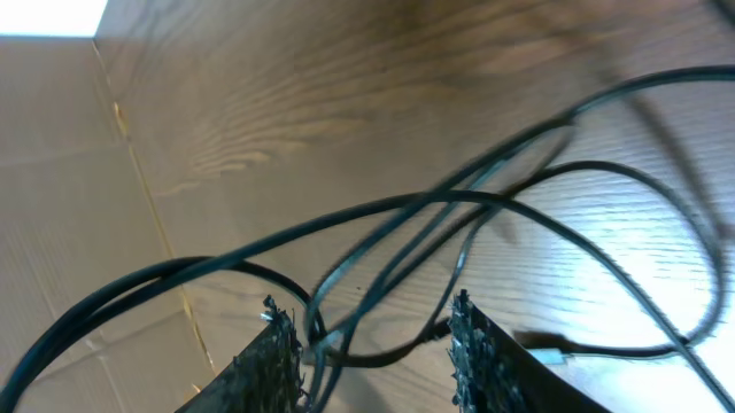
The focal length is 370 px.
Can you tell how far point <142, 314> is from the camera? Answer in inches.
31.2 in

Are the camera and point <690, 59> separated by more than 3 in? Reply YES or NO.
YES

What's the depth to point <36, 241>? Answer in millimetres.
675 mm

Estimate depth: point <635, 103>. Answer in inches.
7.4 in

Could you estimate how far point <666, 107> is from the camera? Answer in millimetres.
180 mm

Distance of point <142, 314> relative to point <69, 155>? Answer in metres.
0.355 m

